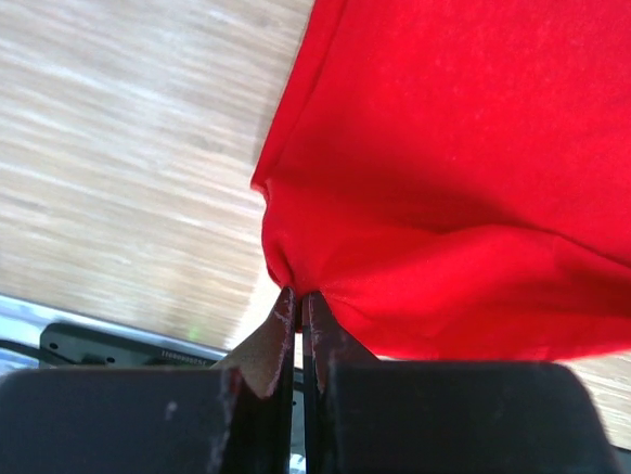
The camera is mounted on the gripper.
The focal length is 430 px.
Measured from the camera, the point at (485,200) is 24.9 cm away.
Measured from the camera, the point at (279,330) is 9.9 cm away.
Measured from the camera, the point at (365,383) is 3.5 cm away.
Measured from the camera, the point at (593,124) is 22.3 cm away.
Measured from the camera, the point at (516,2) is 19.3 cm away.
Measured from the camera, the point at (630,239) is 26.1 cm away.
